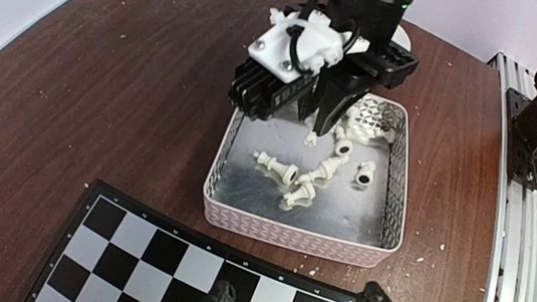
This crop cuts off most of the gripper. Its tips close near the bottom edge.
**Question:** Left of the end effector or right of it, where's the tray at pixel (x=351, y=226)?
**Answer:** right

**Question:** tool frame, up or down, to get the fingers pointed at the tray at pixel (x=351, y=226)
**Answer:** down

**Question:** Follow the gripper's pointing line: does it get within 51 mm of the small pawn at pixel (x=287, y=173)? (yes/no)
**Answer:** no

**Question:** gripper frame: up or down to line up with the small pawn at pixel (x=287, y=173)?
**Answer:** down

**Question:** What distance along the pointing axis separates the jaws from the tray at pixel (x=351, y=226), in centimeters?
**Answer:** approximately 18.0 cm

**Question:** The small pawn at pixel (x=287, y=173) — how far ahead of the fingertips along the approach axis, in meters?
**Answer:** approximately 0.215 m

